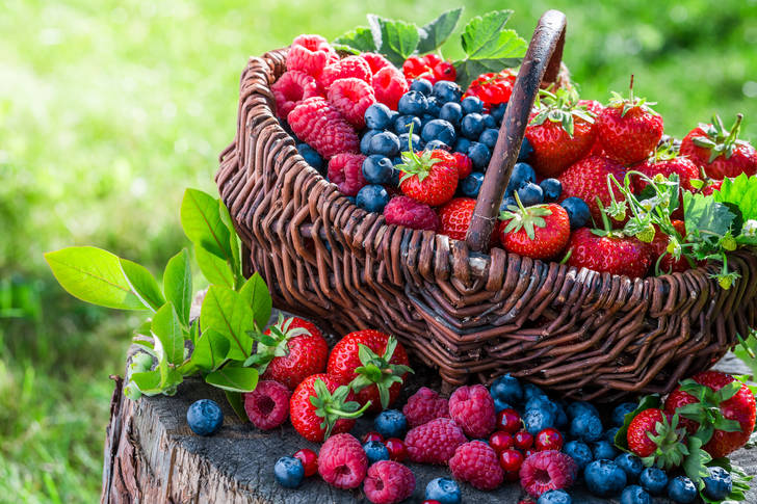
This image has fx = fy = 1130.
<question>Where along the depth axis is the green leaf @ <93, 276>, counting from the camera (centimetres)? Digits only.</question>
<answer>50.2</answer>
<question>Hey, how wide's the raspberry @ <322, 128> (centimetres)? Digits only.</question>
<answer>2.1</answer>
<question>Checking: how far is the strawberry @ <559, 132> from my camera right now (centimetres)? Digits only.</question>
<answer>53.1</answer>
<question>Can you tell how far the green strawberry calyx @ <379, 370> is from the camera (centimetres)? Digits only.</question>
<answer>48.5</answer>
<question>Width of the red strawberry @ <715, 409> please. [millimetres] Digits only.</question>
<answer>37</answer>
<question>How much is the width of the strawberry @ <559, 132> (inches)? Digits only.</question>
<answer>1.3</answer>
